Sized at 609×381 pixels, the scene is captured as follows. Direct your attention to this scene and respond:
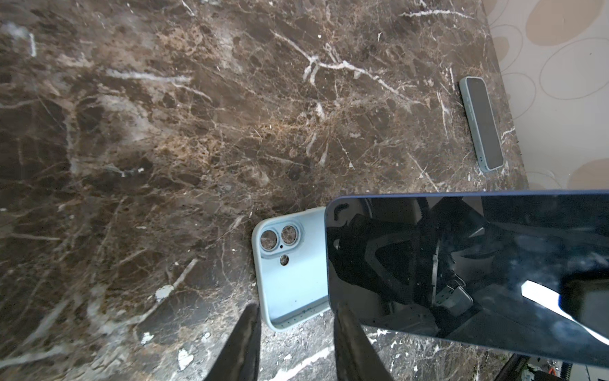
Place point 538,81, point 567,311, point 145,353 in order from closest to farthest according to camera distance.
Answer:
point 567,311, point 145,353, point 538,81

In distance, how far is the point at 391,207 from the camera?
0.407 ft

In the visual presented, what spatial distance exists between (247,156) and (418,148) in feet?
0.750

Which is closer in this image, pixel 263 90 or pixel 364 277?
pixel 364 277

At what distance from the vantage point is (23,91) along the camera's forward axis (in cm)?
11.4

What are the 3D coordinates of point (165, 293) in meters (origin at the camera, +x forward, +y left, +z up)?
(0.136, 0.084, -0.057)

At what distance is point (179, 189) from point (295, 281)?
10.6 cm

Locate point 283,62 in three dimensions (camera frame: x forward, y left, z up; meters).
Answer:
(0.206, 0.019, 0.108)

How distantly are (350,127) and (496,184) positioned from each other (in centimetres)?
34.0

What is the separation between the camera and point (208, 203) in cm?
15.6

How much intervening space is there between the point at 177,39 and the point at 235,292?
171 mm

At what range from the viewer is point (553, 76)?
50.0cm

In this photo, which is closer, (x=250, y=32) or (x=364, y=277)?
(x=364, y=277)

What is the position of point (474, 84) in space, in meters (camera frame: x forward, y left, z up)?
(0.392, -0.283, 0.165)

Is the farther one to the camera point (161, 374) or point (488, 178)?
point (488, 178)

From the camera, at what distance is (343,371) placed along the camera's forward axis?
80 mm

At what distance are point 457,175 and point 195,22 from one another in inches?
14.38

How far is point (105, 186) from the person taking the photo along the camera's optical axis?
0.127m

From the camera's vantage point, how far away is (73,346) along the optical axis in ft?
0.369

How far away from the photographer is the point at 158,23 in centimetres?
15.3

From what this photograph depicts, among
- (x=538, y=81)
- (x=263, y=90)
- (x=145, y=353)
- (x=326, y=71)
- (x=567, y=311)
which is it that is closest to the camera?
(x=567, y=311)

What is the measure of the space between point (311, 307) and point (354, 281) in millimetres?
71

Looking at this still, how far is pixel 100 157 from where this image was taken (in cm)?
12.8
